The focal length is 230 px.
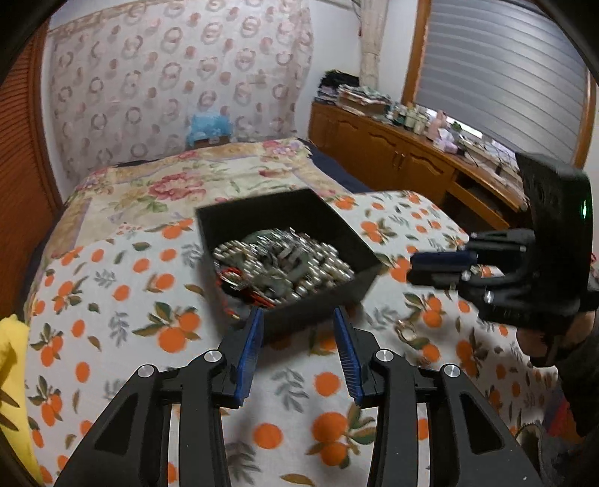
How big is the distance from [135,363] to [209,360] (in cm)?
13.9

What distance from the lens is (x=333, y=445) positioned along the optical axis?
0.125 m

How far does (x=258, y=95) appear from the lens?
1635 mm

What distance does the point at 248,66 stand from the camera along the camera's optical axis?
141.1 cm

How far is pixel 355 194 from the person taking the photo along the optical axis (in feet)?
1.214

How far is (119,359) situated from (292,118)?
87.95 inches

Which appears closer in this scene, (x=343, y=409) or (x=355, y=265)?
(x=343, y=409)

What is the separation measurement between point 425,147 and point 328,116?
40.54 inches

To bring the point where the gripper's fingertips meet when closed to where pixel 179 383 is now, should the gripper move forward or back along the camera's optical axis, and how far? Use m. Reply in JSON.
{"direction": "back", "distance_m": 0.067}

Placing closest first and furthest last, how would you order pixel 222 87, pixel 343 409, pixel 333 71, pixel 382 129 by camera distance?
pixel 343 409 < pixel 382 129 < pixel 222 87 < pixel 333 71

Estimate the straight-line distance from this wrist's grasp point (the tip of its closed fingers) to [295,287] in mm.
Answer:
76

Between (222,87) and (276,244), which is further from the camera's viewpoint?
(222,87)

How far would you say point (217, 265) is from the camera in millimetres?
214

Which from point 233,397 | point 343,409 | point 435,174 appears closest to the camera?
point 233,397

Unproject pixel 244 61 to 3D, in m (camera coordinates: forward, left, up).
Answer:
(1.360, 0.453, 1.599)

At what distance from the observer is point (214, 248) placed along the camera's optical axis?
227 millimetres

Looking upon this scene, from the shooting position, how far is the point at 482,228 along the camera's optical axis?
108.4cm

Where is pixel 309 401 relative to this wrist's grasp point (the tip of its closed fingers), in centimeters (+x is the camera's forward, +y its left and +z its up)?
(1.9, -0.8, -7.6)

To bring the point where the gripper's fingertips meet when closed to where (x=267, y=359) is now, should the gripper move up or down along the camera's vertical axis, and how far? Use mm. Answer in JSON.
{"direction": "down", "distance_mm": 49}

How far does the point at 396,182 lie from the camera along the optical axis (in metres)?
1.393

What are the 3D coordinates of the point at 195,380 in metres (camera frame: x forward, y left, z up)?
(0.061, 0.033, -0.040)

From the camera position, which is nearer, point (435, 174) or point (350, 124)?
point (435, 174)

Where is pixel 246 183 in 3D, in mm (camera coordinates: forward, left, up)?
(941, 226, 308)

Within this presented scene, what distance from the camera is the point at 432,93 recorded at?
4.177ft

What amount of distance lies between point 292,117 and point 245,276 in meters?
2.148

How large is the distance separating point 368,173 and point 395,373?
5.692ft

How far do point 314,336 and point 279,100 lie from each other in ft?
6.952
